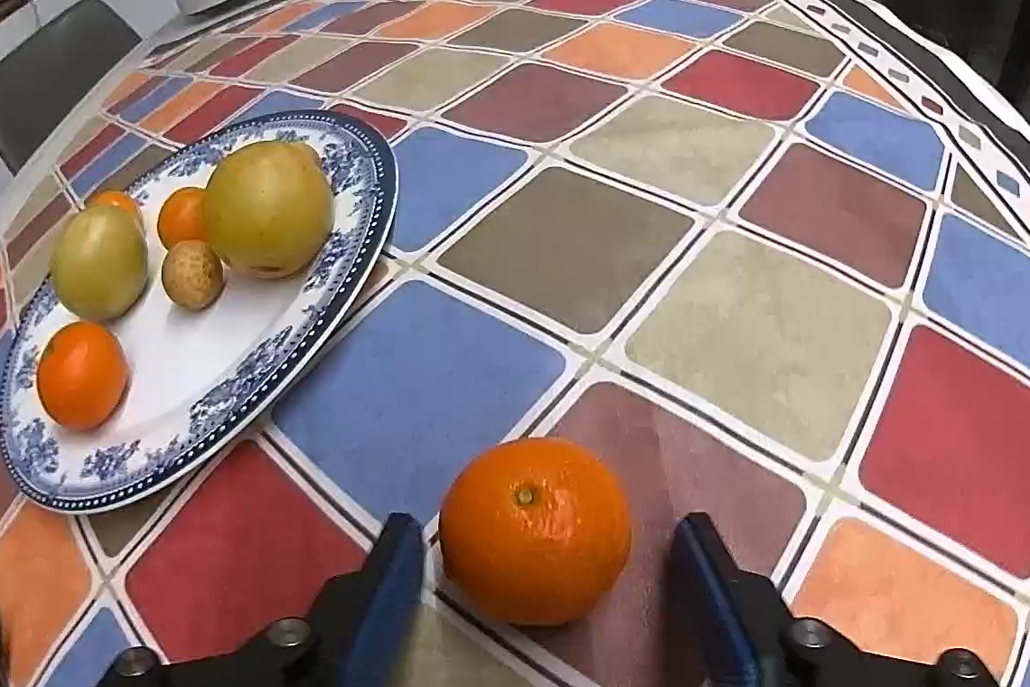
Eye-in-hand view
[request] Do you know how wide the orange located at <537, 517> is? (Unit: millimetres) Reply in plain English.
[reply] The breadth of the orange located at <537, 517> is about 37 mm.
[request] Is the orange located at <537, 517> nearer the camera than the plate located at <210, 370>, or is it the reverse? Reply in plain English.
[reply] Looking at the orange located at <537, 517> and the plate located at <210, 370>, what sits nearer the lens is the orange.
